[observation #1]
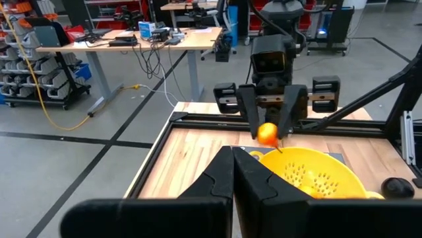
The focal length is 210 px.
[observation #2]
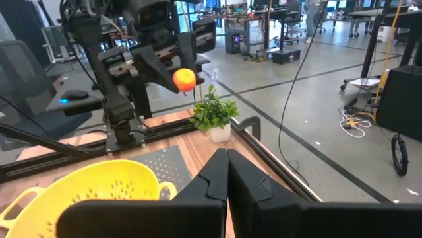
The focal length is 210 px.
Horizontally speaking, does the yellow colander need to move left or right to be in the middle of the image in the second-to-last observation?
left
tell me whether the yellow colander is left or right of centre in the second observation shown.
left
